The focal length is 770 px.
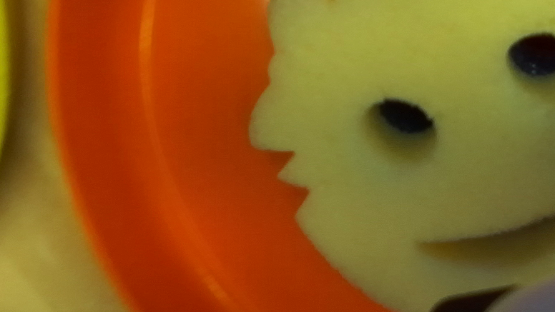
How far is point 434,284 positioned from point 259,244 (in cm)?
7.0

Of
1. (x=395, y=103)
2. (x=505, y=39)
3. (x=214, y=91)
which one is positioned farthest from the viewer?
(x=214, y=91)

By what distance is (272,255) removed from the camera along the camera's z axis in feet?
0.79

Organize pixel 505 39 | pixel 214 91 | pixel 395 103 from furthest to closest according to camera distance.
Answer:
pixel 214 91 > pixel 395 103 > pixel 505 39

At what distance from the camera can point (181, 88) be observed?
22.3 cm

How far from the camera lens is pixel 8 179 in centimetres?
25.7

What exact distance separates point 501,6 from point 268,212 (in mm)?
111

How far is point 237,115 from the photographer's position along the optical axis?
22.3cm

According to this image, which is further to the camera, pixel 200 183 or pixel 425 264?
pixel 200 183

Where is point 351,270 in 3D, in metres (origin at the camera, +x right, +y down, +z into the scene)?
(0.019, 0.029, 0.191)

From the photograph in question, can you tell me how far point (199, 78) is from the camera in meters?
0.22

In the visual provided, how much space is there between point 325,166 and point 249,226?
6.6 cm

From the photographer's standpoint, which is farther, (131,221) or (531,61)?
(131,221)

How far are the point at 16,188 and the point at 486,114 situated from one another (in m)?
0.16

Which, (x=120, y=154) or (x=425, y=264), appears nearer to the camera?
(x=425, y=264)

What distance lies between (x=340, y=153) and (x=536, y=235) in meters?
0.05

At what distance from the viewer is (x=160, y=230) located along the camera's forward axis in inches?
9.43

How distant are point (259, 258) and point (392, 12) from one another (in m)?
0.11

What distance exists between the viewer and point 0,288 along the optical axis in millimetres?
278

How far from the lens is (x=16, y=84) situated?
0.750 feet

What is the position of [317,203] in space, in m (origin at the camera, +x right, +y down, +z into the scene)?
(0.010, 0.011, 0.184)

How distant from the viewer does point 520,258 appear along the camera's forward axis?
0.17 m

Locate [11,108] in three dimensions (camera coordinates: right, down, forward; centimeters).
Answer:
(-7.4, -1.4, 22.5)
